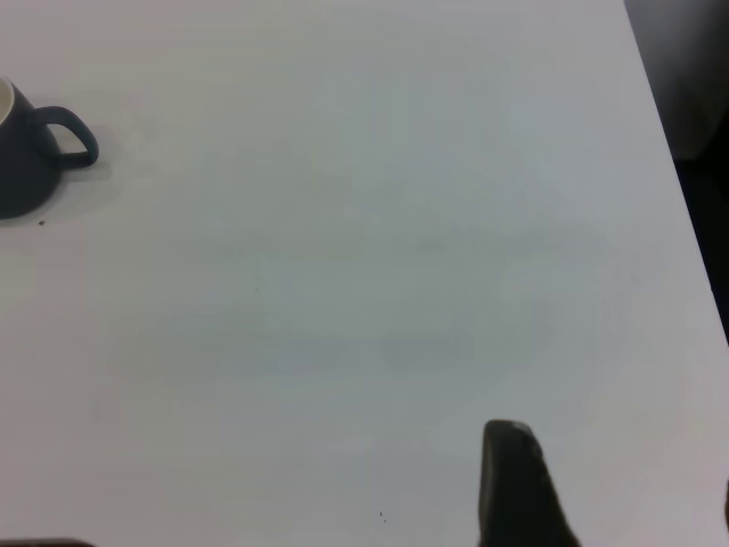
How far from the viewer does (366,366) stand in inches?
19.70

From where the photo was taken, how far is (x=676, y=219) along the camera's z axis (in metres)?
0.555

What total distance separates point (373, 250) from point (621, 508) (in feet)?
0.826

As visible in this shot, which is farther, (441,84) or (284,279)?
(441,84)

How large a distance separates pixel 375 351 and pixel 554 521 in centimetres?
41.2

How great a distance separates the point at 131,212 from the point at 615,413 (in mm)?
400

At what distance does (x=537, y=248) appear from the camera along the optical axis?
545 mm

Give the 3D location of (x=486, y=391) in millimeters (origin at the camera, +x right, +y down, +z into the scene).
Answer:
(91, 79, 490)

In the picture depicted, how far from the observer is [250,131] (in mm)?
606

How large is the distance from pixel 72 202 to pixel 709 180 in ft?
2.139

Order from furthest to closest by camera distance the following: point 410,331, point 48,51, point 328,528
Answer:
point 48,51 → point 410,331 → point 328,528

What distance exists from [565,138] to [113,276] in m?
0.390

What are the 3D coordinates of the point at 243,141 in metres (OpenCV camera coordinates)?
(-0.100, -0.119, 0.601)

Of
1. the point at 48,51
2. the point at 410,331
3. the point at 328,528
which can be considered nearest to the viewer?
the point at 328,528

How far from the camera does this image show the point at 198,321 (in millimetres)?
519

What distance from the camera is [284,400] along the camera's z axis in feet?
1.605

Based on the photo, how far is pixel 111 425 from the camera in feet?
1.585

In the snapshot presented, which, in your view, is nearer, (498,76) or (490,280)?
(490,280)

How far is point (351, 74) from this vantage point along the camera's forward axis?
0.637 metres

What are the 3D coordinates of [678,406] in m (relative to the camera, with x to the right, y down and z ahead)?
(0.221, 0.088, 0.482)

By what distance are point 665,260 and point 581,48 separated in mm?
229

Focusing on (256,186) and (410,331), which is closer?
(410,331)

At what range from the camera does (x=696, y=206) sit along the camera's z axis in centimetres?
75.2
